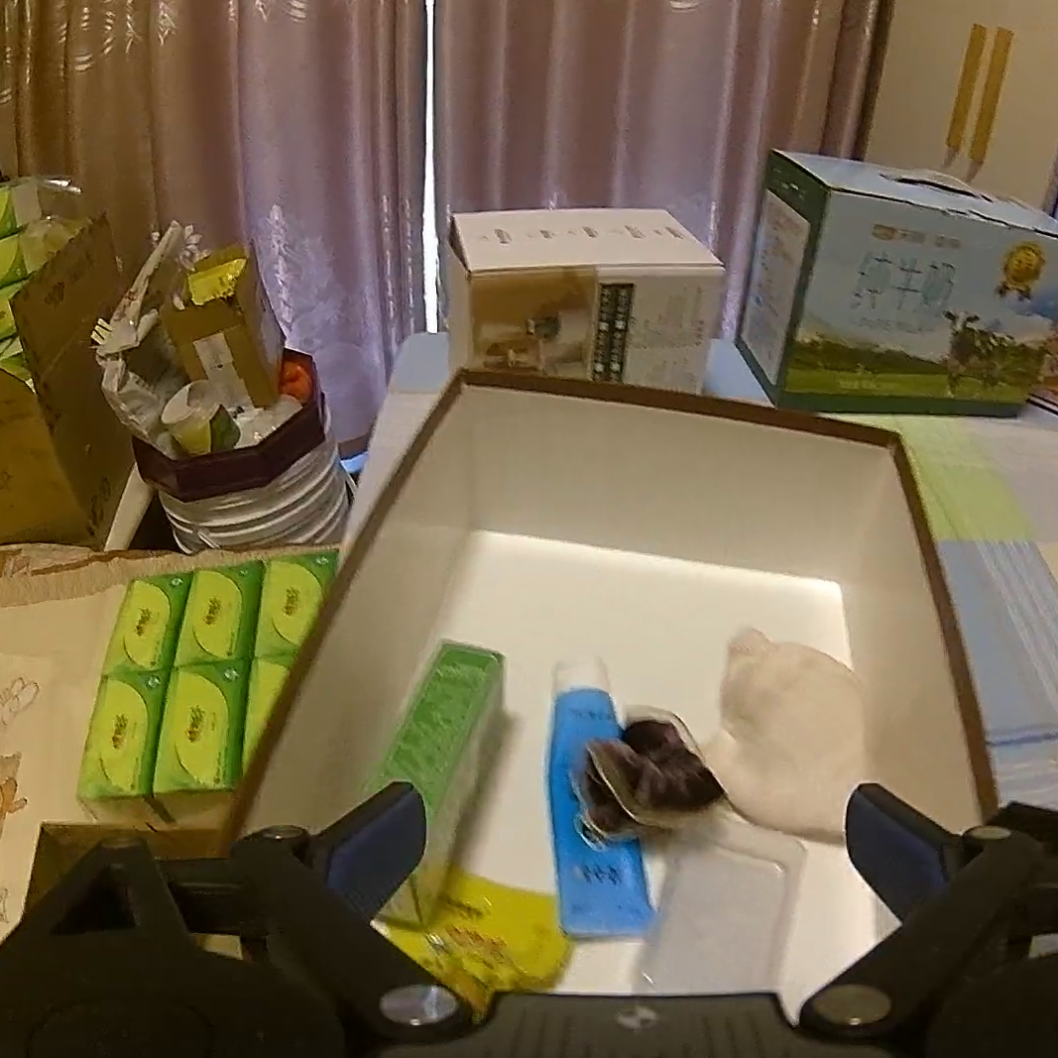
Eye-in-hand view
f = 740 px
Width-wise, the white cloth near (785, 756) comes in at 6.8 centimeters.
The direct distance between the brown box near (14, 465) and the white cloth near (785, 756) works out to 95.9 centimeters.
